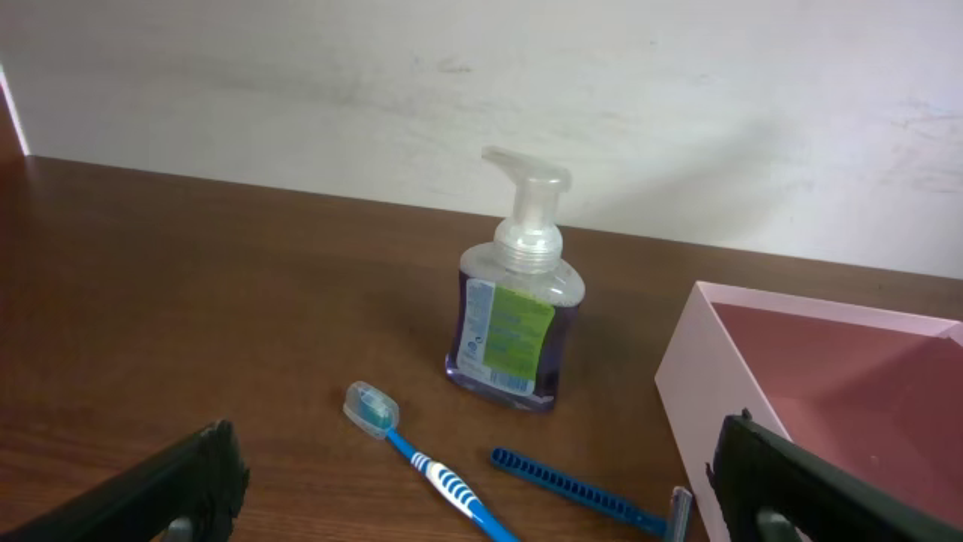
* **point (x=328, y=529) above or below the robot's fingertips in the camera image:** below
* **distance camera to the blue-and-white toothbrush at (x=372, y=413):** 299 mm
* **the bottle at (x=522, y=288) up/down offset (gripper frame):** down 64 mm
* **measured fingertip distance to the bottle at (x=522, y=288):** 199 mm
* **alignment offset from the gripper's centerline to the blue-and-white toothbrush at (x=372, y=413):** left 68 mm, down 137 mm
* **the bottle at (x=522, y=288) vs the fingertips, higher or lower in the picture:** higher
